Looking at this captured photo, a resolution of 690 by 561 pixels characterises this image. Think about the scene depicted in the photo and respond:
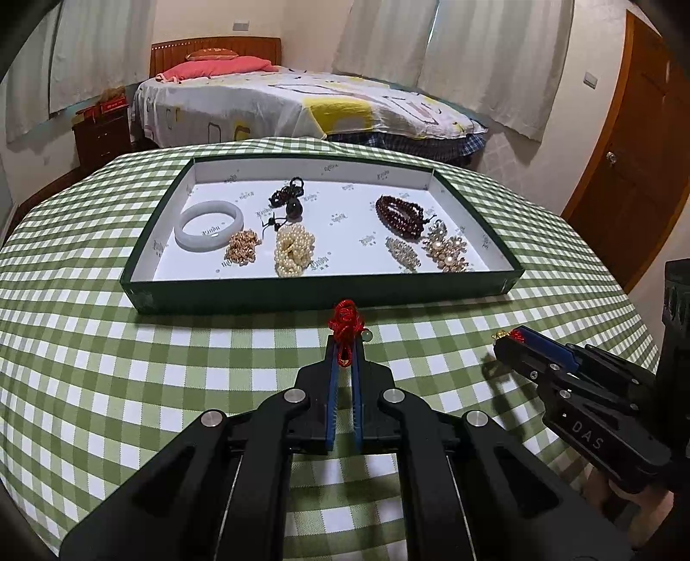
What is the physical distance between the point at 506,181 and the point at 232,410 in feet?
6.069

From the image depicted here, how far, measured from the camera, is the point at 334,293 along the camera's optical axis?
0.173 m

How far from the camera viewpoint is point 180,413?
11.5cm

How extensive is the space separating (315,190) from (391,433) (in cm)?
28.3

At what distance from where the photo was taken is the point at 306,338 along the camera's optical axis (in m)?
0.168

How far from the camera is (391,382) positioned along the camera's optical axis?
0.090m

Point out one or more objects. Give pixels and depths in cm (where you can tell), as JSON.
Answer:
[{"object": "green checked cloth", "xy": [130, 367], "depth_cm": 12.2}, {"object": "green tray", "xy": [319, 291], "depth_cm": 16.8}, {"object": "bed", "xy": [302, 104], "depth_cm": 45.7}, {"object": "red cord charm", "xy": [345, 325]}, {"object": "white bangle", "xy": [209, 225]}, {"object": "nightstand", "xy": [101, 134]}]

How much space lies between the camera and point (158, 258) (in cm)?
18.5

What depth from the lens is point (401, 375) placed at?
6.29 inches

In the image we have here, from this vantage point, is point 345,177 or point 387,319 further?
point 345,177

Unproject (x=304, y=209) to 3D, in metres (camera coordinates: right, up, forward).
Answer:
(-0.043, 0.073, 0.271)

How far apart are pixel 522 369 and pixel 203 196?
334 millimetres

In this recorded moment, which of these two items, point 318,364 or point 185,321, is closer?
point 318,364

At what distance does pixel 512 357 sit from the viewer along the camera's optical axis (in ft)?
0.467

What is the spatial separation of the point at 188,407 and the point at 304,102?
0.554 meters

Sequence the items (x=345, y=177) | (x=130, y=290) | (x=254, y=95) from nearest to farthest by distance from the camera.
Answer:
(x=130, y=290) → (x=345, y=177) → (x=254, y=95)

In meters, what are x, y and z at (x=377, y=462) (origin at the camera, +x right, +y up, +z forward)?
(0.017, -0.100, 0.118)

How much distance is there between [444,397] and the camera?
5.99 inches
